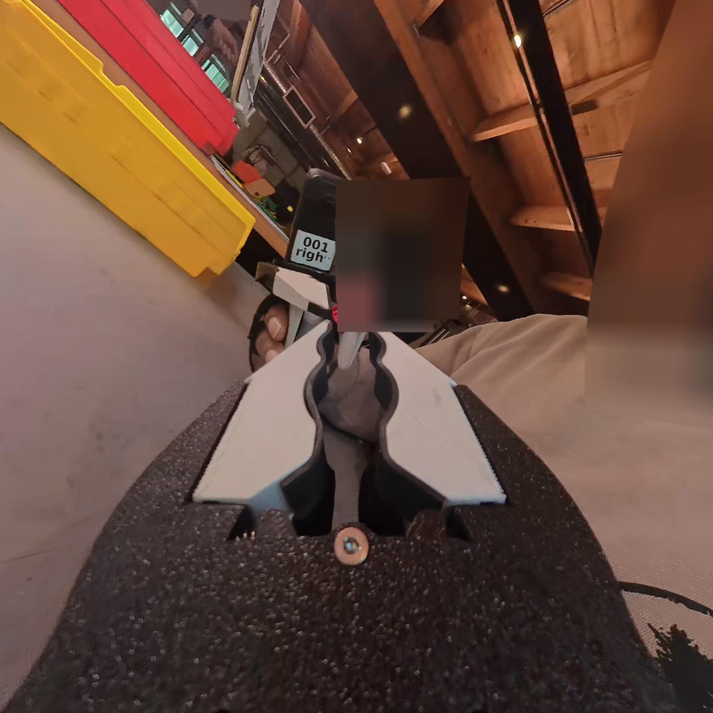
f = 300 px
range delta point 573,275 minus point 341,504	4.00m.
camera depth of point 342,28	3.32m.
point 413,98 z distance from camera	3.48m.
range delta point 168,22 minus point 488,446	3.70m.
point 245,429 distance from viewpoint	0.08m.
